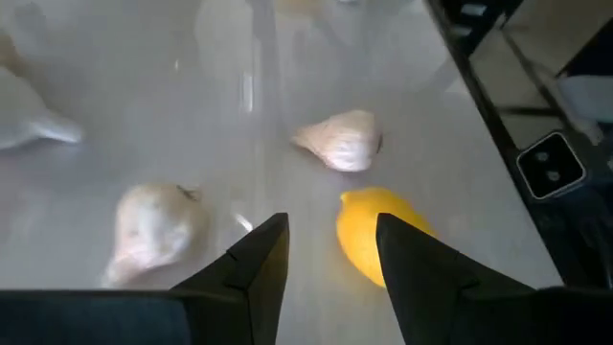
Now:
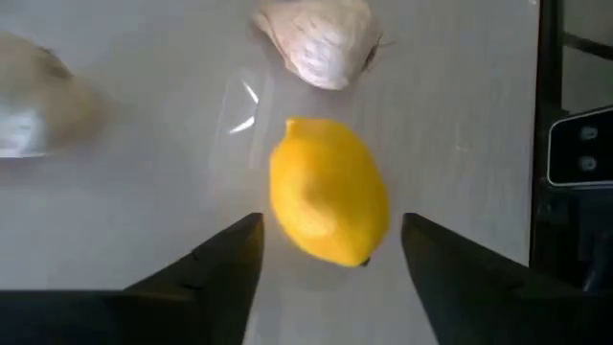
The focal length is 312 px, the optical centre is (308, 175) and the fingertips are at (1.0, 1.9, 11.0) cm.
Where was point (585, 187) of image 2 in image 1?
[562, 192]
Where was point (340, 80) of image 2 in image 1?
[367, 162]
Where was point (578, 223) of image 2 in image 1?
[574, 223]
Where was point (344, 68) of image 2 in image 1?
[368, 152]
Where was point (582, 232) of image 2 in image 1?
[581, 229]
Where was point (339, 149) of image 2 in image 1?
[390, 203]
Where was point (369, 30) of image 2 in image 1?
[376, 126]
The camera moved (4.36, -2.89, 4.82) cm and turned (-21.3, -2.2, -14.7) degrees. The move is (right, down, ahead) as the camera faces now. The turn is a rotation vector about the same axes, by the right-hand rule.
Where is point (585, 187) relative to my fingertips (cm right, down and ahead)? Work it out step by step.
In image 1: (562, 192)
Lens distortion: small
Without the rotation = (562, 192) rotated by (21.3, 2.2, 14.7) degrees = (587, 143)
Disparity in y = 143 − 187 = -44 px
Pixels from centre = 143 − 175 = -32 px
Depth = (focal length × move down − pixels from centre × move ahead) / disparity = (312 × (-2.89) − (-32) × 4.82) / (-44) = (-901.68 − (-154.24)) / (-44) = -747.44 / (-44) = 17.0 cm
Right of the camera ≈ 15.4 cm
Down from the camera ≈ 0.7 cm
Offset = (right, down, depth) − fingertips = (15.4, 0.7, 17.0) − (1.0, 1.9, 11.0) = (14.4, -1.2, 6.0) cm
Between the fingers? no
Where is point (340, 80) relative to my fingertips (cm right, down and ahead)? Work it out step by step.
In image 1: (367, 162)
Lens distortion: small
Without the rotation = (367, 162) rotated by (21.3, 2.2, 14.7) degrees = (402, 58)
Disparity in x = 402 − 340 = 62 px
Pixels from centre = 402 − 308 = 94 px
Depth = (focal length × move right − pixels from centre × move ahead) / disparity = (312 × 4.36 − 94 × 4.82) / 62 = (1360.32 − 453.08) / 62 = 907.24 / 62 = 14.6 cm
Right of the camera = (x − centre x) × depth / focal length = (340 − 308) × 14.6 / 312 = 1.5 cm
Down from the camera = (y − centre y) × depth / focal length = (80 − 175) × 14.6 / 312 = -4.4 cm
Offset = (right, down, depth) − fingertips = (1.5, -4.4, 14.6) − (1.0, 1.9, 11.0) = (0.5, -6.3, 3.6) cm
Between the fingers? no
